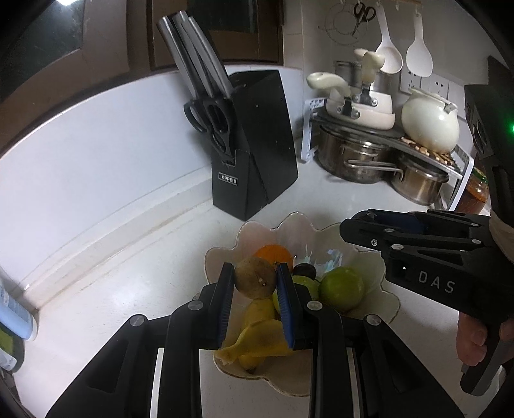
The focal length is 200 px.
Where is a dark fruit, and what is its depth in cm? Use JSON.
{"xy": [305, 270], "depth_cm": 20.9}
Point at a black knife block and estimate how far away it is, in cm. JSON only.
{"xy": [254, 144], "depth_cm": 25.5}
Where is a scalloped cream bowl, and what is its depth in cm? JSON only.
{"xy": [384, 297], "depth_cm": 15.5}
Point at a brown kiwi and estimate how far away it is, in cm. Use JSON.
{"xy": [255, 278], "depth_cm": 10.5}
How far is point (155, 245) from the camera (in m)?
0.29
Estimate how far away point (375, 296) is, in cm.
16.6
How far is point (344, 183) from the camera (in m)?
0.41
